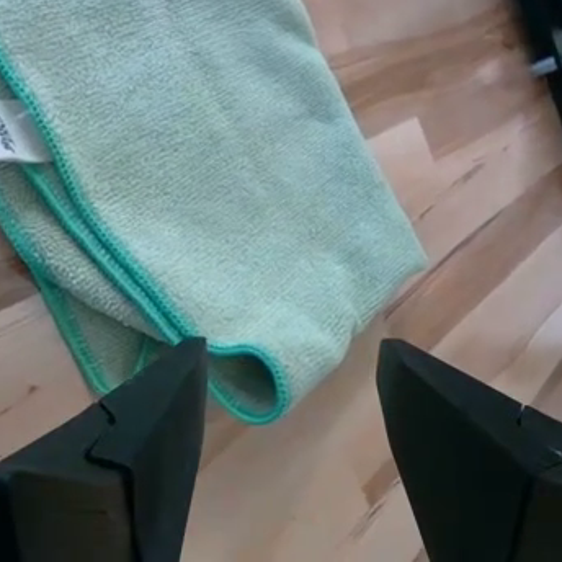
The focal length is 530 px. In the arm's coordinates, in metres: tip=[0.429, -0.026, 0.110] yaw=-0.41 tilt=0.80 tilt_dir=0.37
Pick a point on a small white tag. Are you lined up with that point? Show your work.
Small white tag: at (0, 120)
Going straight down, the gripper lands at: (97, 367)
Offset right in the picture ≈ -0.045 m
Offset up in the picture ≈ 0.084 m
Picture right, in the arm's axes = (cos(yaw), sin(yaw)) = (cos(-0.41), sin(-0.41)) = (0.917, -0.399)
Picture up, in the arm's axes = (-sin(yaw), cos(yaw)) = (0.399, 0.917)
Move = offset right × picture right + offset up × picture up = -0.045 × (0.917, -0.399) + 0.084 × (0.399, 0.917) = (-0.008, 0.095) m
New position = tip + move = (0.429, -0.026) + (-0.008, 0.095) = (0.421, 0.069) m
Length of the move = √((-0.008)² + 0.095²) = 0.095 m
Lined up (within 0.02 m)? 0.095 ≥ 0.02, so no
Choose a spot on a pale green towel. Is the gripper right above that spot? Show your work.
Pale green towel: at (208, 224)
Going straight down, the gripper lands at: (97, 367)
Offset right in the picture ≈ 0.041 m
Offset up in the picture ≈ 0.061 m
Picture right, in the arm's axes = (cos(yaw), sin(yaw)) = (cos(-0.41), sin(-0.41)) = (0.917, -0.399)
Picture up, in the arm's axes = (-sin(yaw), cos(yaw)) = (0.399, 0.917)
Move = offset right × picture right + offset up × picture up = 0.041 × (0.917, -0.399) + 0.061 × (0.399, 0.917) = (0.062, 0.040) m
New position = tip + move = (0.429, -0.026) + (0.062, 0.040) = (0.491, 0.014) m
Length of the move = √(0.062² + 0.040²) = 0.074 m
Lined up (within 0.02 m)? 0.074 ≥ 0.02, so no
